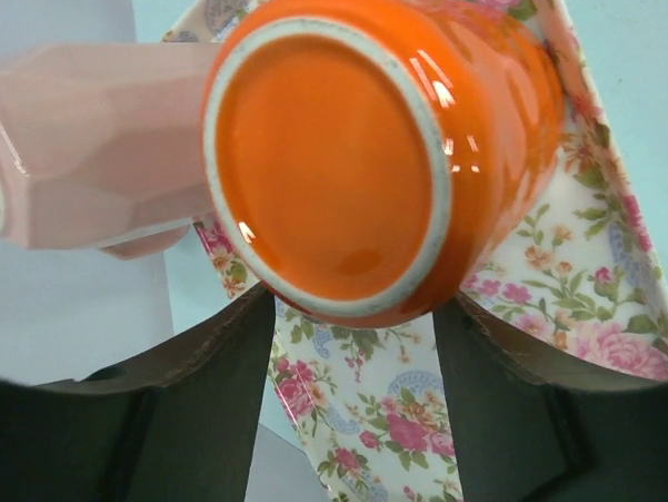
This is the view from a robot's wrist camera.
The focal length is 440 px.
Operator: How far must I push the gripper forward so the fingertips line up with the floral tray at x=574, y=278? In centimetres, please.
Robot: 0.9 centimetres
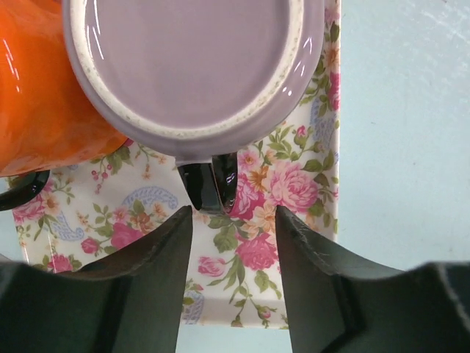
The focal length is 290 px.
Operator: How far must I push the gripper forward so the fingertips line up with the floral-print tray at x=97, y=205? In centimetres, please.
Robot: 3.1 centimetres
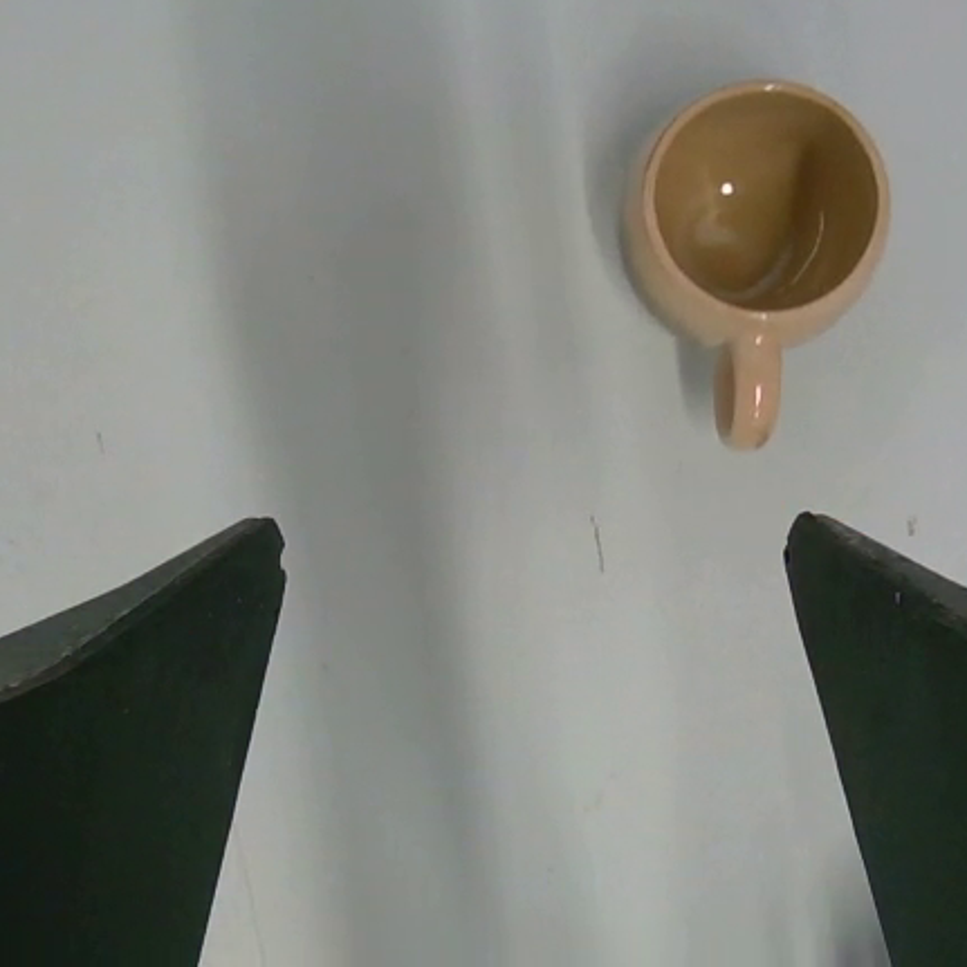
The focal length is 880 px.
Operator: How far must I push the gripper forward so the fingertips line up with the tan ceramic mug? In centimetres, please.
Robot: 23.4 centimetres
